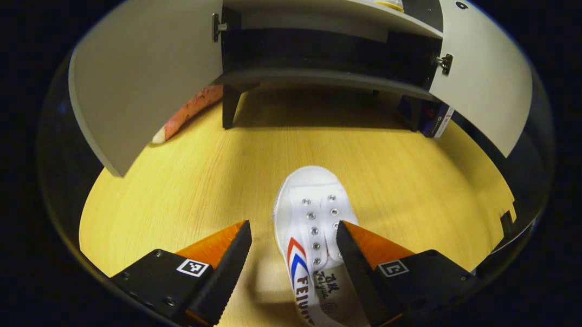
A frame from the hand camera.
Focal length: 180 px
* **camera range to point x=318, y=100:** 40.2 centimetres
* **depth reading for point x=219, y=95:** 36.9 centimetres
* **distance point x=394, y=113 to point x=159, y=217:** 55.9 centimetres
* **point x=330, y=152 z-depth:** 27.5 centimetres
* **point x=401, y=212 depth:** 19.0 centimetres
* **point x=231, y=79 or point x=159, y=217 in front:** point x=159, y=217
